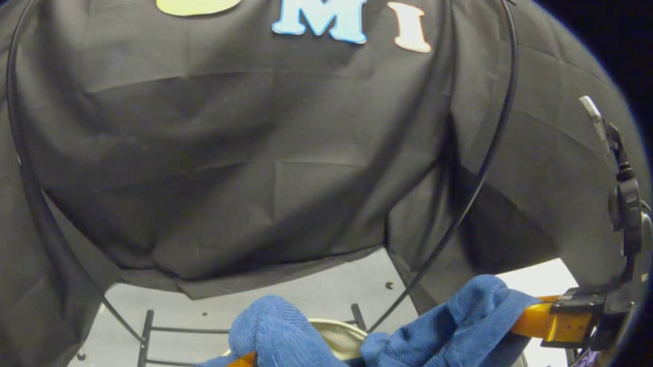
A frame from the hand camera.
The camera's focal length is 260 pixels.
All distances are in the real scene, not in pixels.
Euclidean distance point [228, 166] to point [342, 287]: 73.3 cm.
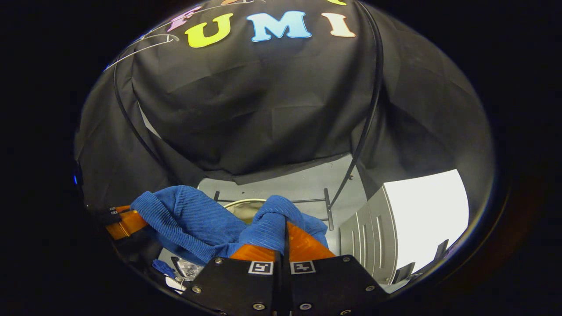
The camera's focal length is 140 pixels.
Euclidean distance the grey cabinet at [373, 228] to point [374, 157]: 88.0 cm.
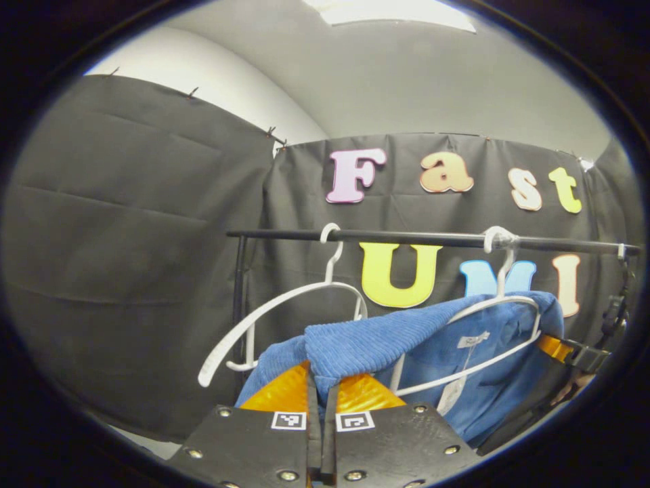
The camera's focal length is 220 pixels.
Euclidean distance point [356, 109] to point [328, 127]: 49.7 cm.
